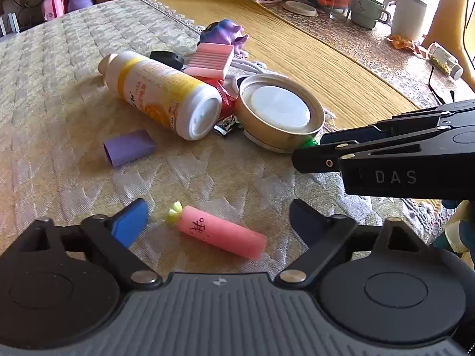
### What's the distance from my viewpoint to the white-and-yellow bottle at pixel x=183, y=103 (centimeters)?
17.4 centimeters

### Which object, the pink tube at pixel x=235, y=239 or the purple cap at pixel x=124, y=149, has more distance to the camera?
the purple cap

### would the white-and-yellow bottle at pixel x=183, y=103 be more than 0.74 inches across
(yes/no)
yes

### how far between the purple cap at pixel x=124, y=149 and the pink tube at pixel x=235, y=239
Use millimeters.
101 millimeters

